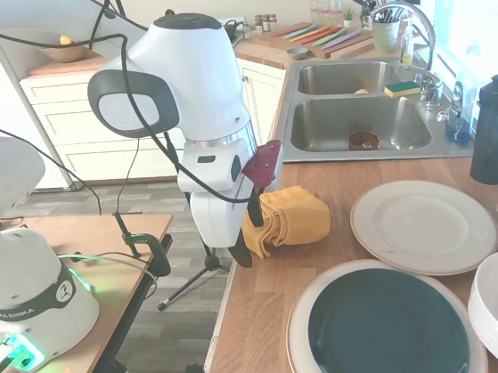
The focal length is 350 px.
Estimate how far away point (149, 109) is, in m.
0.382
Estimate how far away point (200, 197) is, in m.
0.406
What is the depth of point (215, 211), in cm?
40.3
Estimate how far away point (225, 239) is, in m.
0.419
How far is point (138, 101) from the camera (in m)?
0.377
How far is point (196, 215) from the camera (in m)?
0.410
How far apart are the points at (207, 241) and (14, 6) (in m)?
0.351
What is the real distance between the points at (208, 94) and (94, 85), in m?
0.125
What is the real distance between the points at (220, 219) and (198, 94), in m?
0.144
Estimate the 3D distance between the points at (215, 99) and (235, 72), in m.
0.040
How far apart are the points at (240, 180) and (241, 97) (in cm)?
11.8
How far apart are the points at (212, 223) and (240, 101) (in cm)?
14.9
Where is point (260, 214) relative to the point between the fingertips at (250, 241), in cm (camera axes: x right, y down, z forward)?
1.4, -4.1, 2.2
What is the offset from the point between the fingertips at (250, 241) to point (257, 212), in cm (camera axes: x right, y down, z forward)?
1.0, -4.5, 1.7
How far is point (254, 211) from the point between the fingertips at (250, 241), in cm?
5.0
